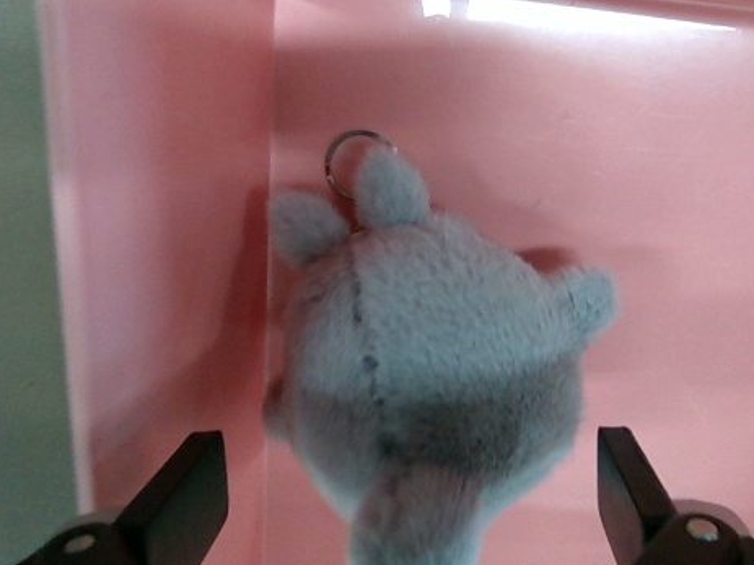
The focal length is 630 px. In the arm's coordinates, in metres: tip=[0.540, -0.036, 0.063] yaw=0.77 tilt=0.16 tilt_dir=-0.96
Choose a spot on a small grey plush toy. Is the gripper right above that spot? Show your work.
Small grey plush toy: at (425, 402)
Where the gripper would land: (411, 440)
Offset right in the image ≈ 0.004 m
Offset up in the image ≈ 0.016 m
Image right, in the arm's axes = (cos(yaw), sin(yaw)) = (cos(0.77), sin(0.77)) = (0.718, 0.696)
Image up, in the arm's axes = (-sin(yaw), cos(yaw)) = (-0.696, 0.718)
Move = offset right × image right + offset up × image up = 0.004 × (0.718, 0.696) + 0.016 × (-0.696, 0.718) = (-0.008, 0.014) m
Target = tip + move = (0.540, -0.036) + (-0.008, 0.014) = (0.532, -0.022) m
Length of the move = √((-0.008)² + 0.014²) = 0.016 m
Lined up (within 0.02 m)? 0.016 < 0.02, so yes
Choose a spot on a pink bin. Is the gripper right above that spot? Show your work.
Pink bin: at (689, 87)
Where the gripper would land: (411, 440)
Offset right in the image ≈ 0.085 m
Offset up in the image ≈ 0.085 m
Image right, in the arm's axes = (cos(yaw), sin(yaw)) = (cos(0.77), sin(0.77)) = (0.718, 0.696)
Image up, in the arm's axes = (-sin(yaw), cos(yaw)) = (-0.696, 0.718)
Move = offset right × image right + offset up × image up = 0.085 × (0.718, 0.696) + 0.085 × (-0.696, 0.718) = (0.002, 0.120) m
Target = tip + move = (0.540, -0.036) + (0.002, 0.120) = (0.542, 0.084) m
Length of the move = √(0.002² + 0.120²) = 0.120 m
Lined up (within 0.02 m)? 0.120 ≥ 0.02, so no
